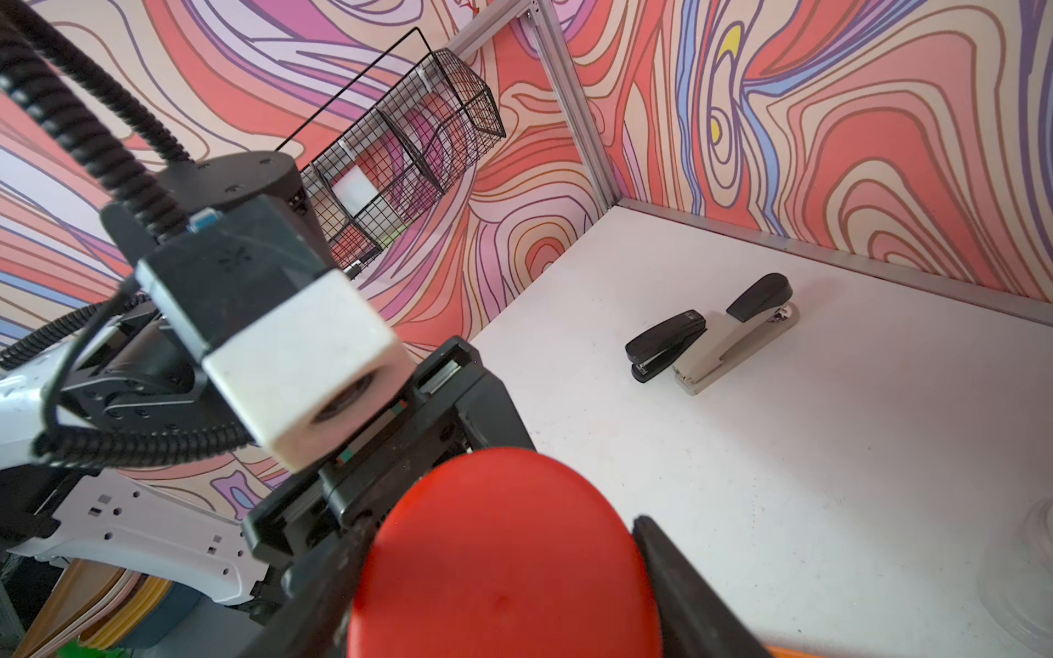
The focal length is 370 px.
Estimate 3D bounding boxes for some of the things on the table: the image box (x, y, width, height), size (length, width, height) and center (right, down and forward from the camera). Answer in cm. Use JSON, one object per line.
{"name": "beige and black stapler", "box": [673, 273, 126, 122], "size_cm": [15.5, 7.2, 6.0], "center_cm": [23.0, -0.3, 45.1]}

